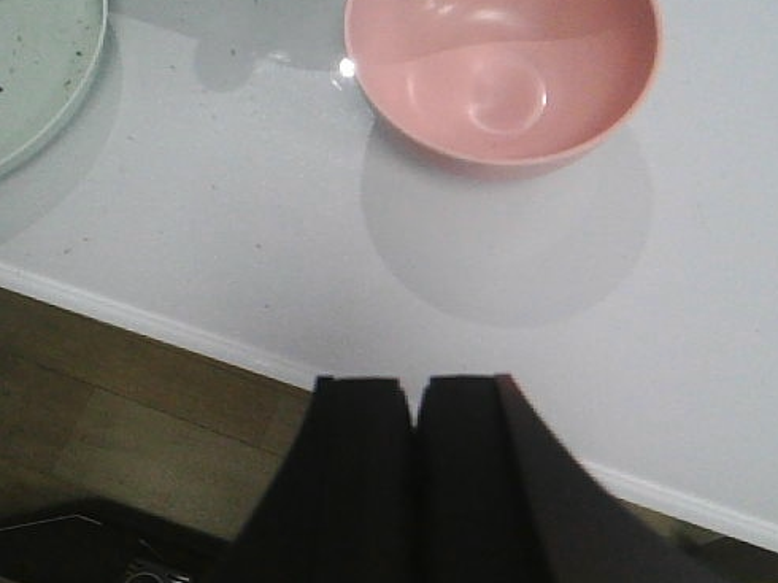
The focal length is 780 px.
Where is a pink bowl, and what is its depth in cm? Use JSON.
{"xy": [502, 27], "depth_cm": 38.1}
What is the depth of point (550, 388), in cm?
33.5
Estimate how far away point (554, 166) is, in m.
0.318
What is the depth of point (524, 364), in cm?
33.8
